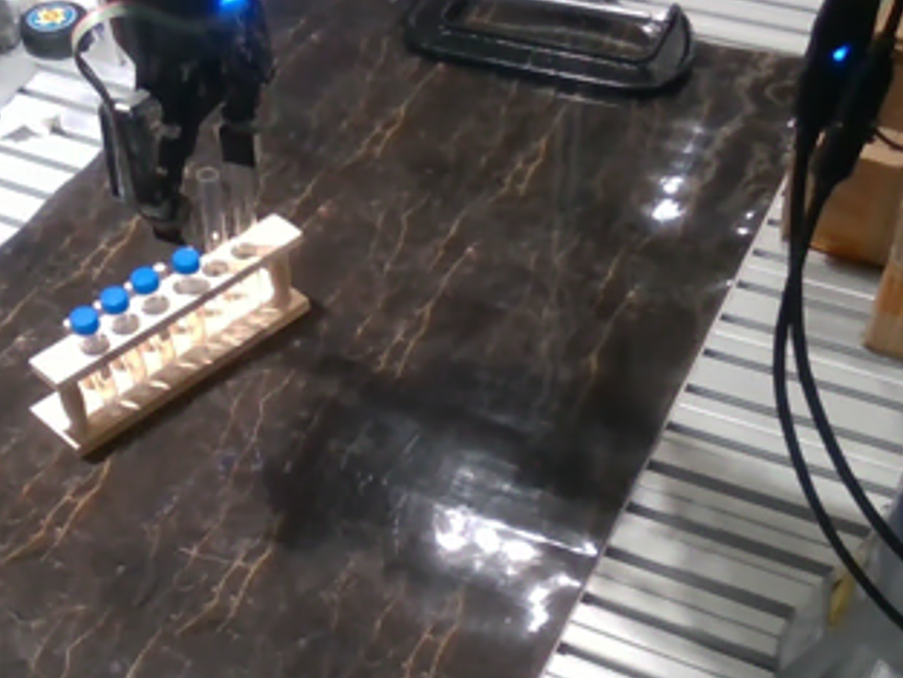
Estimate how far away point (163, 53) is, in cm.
72.1
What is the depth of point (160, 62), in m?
0.725
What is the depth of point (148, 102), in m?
0.739
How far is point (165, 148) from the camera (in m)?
0.764
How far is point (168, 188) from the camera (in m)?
0.770
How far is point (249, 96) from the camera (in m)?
0.820
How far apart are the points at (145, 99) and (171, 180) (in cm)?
5.2
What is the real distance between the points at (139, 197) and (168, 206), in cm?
3.4
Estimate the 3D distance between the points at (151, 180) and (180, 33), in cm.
8.3
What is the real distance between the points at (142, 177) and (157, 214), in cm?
4.3
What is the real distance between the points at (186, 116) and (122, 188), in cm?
5.5
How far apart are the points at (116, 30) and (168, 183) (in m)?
0.088
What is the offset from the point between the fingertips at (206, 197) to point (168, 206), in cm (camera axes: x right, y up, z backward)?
-1.5, -1.6, 5.2
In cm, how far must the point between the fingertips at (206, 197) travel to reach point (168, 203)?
5.8
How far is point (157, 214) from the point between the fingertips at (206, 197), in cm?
6.1
